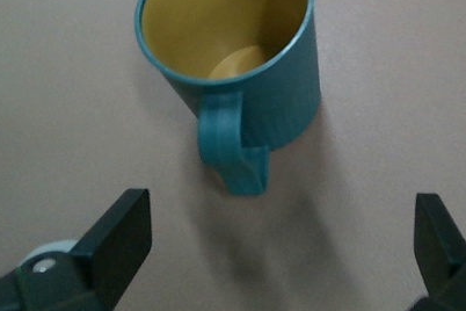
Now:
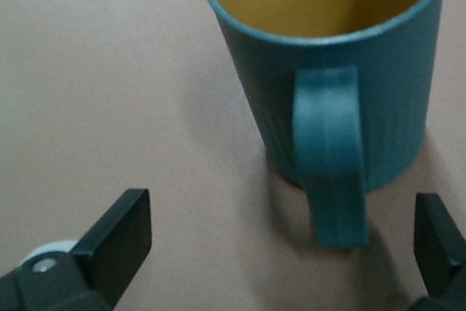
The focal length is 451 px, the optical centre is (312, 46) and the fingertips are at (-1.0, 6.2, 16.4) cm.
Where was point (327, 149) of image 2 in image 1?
[219, 153]
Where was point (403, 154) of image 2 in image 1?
[298, 124]
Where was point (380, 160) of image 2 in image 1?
[277, 132]
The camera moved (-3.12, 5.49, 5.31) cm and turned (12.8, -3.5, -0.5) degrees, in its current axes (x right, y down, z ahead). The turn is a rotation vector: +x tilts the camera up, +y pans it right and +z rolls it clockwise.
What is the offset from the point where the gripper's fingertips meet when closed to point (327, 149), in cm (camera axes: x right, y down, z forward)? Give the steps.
In image 1: (219, 153)
Lens distortion: small
Without the rotation = (219, 153) rotated by (-12.8, 3.5, 0.5) degrees = (240, 265)
Shift in y = 265 − 149 = 116 px
Pixels from centre = 265 − 46 = 219 px
Depth = (focal length × move down − pixels from centre × move ahead) / shift = (451 × 5.49 − 219 × 5.31) / 116 = (2475.99 − 1162.89) / 116 = 1313.1 / 116 = 11.3 cm
Right of the camera = (x − centre x) × depth / focal length = (327 − 312) × 11.3 / 451 = 0.4 cm
Down from the camera = (y − centre y) × depth / focal length = (149 − 46) × 11.3 / 451 = 2.6 cm
From the fingertips = (right, down, depth) − fingertips = (0.4, 2.6, 11.3) − (-1.0, 6.2, 16.4) = (1.4, -3.6, -5.1) cm
Between the fingers? no
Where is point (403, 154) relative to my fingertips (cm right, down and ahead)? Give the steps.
In image 1: (298, 124)
Lens distortion: small
Without the rotation = (298, 124) rotated by (-12.8, 3.5, 0.5) degrees = (324, 234)
Shift in y = 234 − 154 = 80 px
Pixels from centre = 234 − 46 = 188 px
Depth = (focal length × move down − pixels from centre × move ahead) / shift = (451 × 5.49 − 188 × 5.31) / 80 = (2475.99 − 998.28) / 80 = 1477.71 / 80 = 18.5 cm
Right of the camera = (x − centre x) × depth / focal length = (403 − 312) × 18.5 / 451 = 3.7 cm
Down from the camera = (y − centre y) × depth / focal length = (154 − 46) × 18.5 / 451 = 4.4 cm
From the fingertips = (right, down, depth) − fingertips = (3.7, 4.4, 18.5) − (-1.0, 6.2, 16.4) = (4.7, -1.8, 2.1) cm
Between the fingers? no
